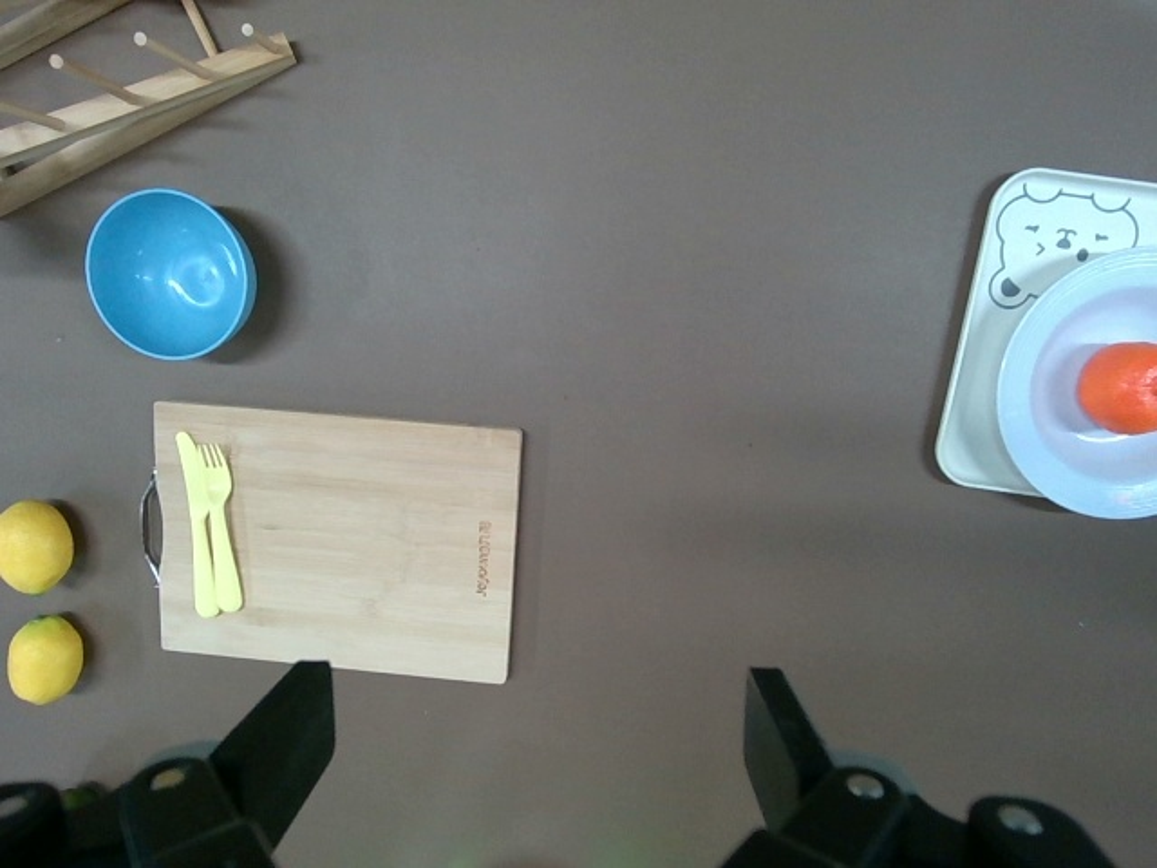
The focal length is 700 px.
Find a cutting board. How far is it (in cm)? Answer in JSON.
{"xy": [375, 525], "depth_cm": 63.1}
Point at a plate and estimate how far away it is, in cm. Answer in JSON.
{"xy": [1094, 471], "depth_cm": 60.3}
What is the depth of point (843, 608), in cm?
63.4
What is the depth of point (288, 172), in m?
0.594
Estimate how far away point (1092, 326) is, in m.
0.585
